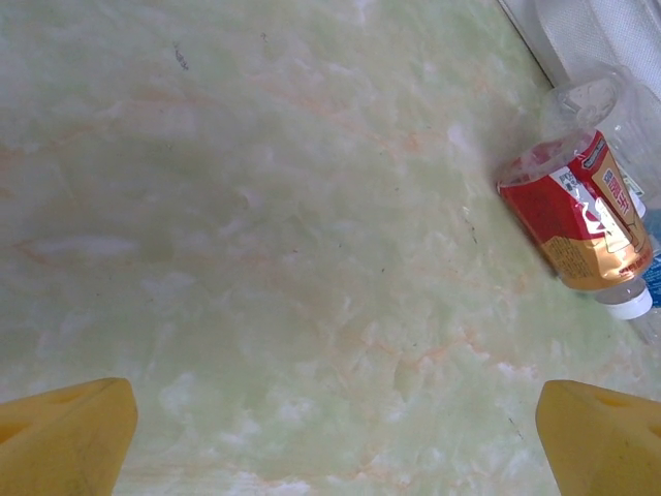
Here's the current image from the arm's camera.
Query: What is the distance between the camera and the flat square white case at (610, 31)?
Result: The camera is 0.284 m from the flat square white case at (610, 31).
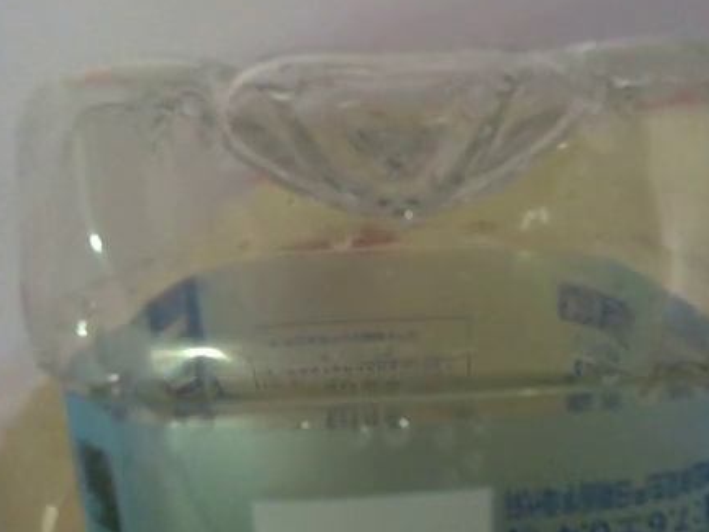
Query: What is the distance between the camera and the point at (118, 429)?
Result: The camera is 0.051 m from the point at (118, 429).
